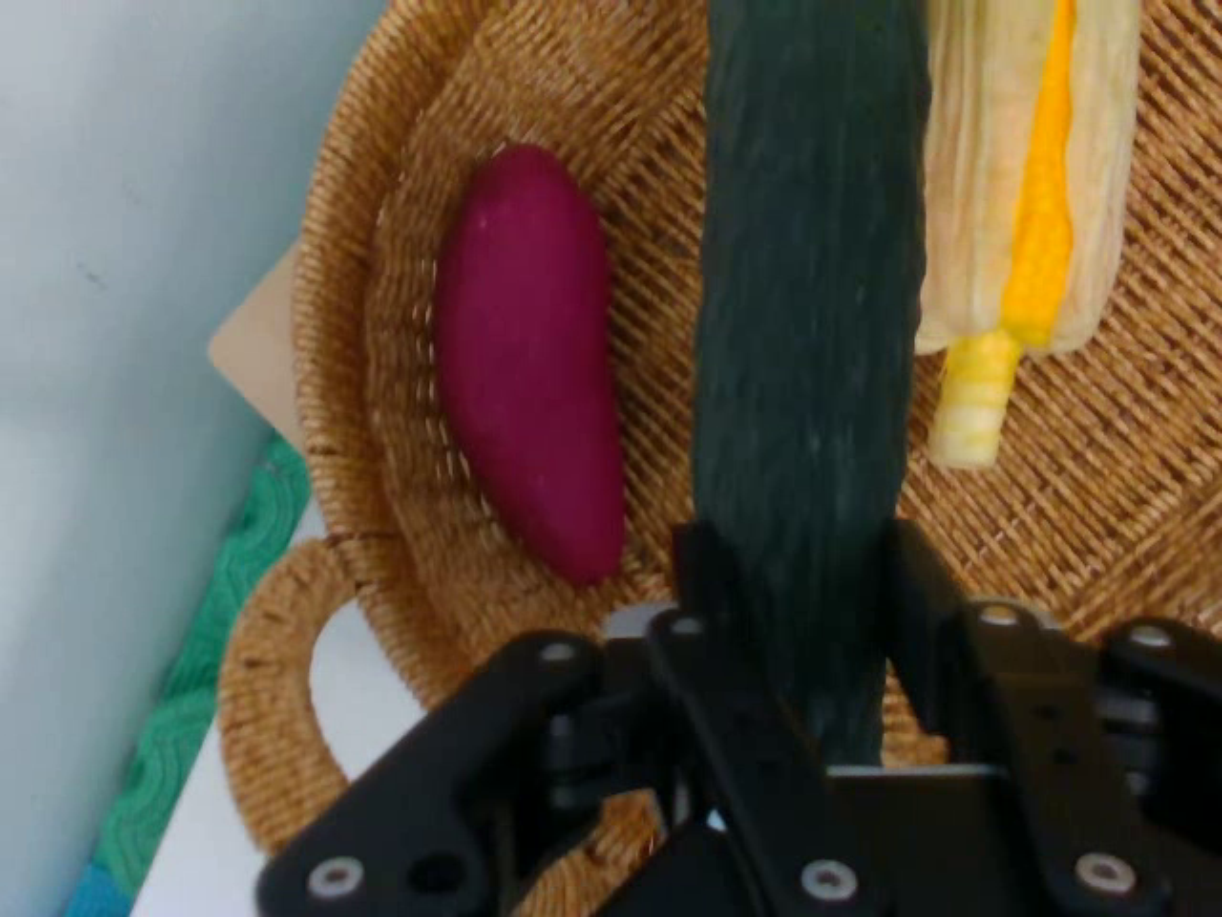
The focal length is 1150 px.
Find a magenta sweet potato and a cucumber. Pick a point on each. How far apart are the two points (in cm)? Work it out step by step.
Magenta sweet potato: pixel (531, 365), depth ≈ 29.4 cm
Cucumber: pixel (802, 381), depth ≈ 17.5 cm
Difference in the image plane ≈ 5.1 cm
Depth difference = 29.4 - 17.5 = 11.9 cm
Distance = √(difference in the image plane² + depth difference²) = √(5.1² + 11.9²) = 12.9 cm
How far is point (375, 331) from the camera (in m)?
0.302
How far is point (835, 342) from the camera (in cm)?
17.4
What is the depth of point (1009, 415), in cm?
31.0
